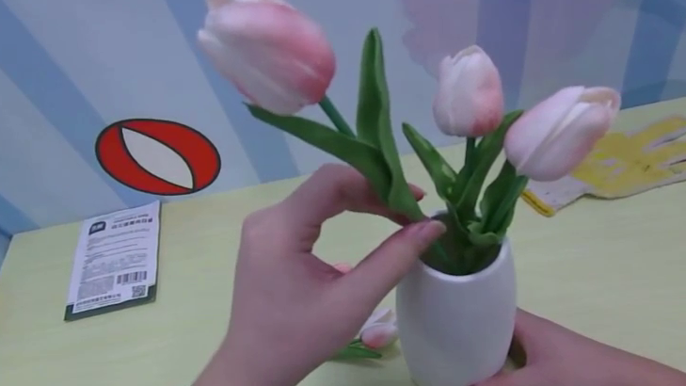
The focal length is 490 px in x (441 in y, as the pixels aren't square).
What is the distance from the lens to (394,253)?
23.5cm

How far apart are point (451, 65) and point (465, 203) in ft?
0.270

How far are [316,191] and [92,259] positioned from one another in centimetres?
49.3

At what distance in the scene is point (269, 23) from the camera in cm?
14.5

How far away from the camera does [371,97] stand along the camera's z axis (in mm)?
201

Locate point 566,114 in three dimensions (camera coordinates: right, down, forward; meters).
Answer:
(0.087, -0.033, 0.193)

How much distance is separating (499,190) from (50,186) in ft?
1.887

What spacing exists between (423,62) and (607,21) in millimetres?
205

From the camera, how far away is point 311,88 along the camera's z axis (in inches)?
6.28

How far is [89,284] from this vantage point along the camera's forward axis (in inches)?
22.83

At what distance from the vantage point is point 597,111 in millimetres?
191

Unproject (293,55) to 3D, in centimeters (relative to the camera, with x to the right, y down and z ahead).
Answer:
(-1.5, -4.5, 15.1)

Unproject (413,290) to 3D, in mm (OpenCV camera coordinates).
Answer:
(41, 63, 278)

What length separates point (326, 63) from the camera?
0.161 m

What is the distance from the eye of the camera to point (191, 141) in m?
0.590

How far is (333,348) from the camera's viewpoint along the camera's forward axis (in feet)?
0.773
